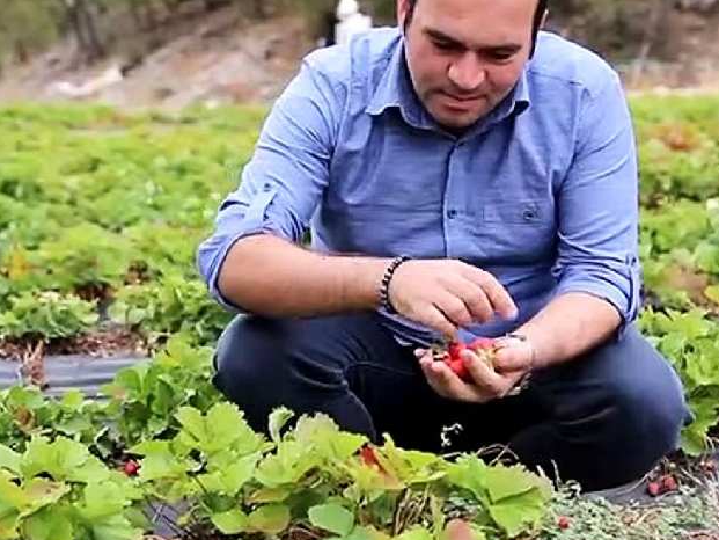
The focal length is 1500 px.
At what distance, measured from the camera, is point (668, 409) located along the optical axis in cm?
300

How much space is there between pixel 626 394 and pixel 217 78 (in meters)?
32.0

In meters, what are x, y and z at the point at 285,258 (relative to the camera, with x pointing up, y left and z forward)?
(0.02, 0.14, 2.81)

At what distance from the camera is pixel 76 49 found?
41.9 m

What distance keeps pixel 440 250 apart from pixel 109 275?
2546 millimetres

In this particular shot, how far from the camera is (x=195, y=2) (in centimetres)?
4141

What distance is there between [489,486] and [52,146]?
896cm

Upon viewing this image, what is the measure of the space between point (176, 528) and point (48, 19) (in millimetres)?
41506

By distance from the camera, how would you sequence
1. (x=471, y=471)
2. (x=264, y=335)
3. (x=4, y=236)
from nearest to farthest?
(x=471, y=471), (x=264, y=335), (x=4, y=236)

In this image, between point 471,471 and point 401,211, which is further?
point 401,211

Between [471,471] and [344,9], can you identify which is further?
[344,9]

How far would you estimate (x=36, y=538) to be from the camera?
2.25m

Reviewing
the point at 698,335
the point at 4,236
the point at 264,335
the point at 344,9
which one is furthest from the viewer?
the point at 344,9

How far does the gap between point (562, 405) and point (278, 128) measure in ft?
2.59

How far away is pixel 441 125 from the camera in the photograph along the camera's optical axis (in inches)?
119

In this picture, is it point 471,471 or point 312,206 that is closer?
point 471,471

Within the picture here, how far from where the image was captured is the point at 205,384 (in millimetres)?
3398

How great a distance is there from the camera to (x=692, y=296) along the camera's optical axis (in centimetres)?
490

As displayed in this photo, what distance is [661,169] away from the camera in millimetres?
7906

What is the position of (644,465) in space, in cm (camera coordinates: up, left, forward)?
(-40, -58, 309)

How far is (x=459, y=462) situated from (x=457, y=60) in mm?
789

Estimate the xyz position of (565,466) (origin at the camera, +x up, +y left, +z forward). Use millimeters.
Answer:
(-399, -419, 3066)

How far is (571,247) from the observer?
9.95 ft
